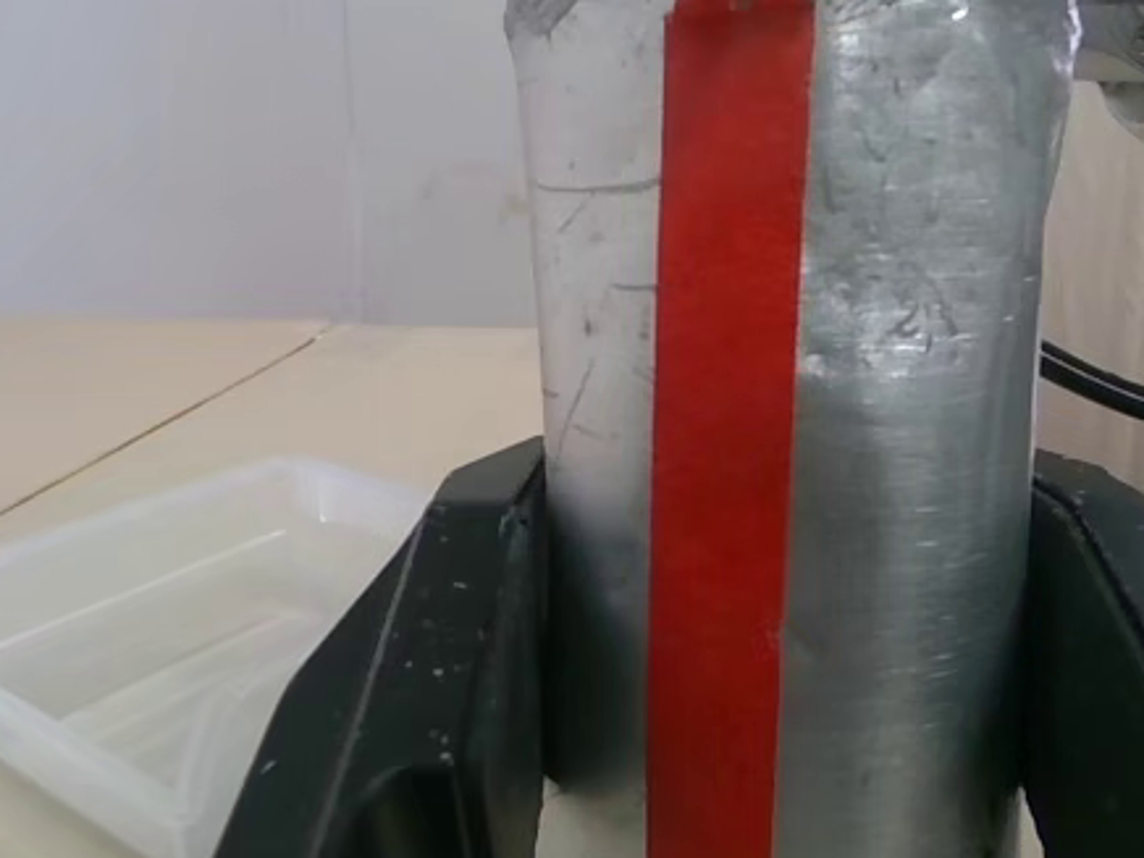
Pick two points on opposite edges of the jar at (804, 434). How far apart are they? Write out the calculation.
Physical size ≈ 3.6 cm
Opposite edges: (547, 434), (1029, 434)
Size in pixels = 1029 - 547 = 482 px
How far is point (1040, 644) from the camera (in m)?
0.079
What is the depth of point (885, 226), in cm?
6.7
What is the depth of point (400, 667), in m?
0.066
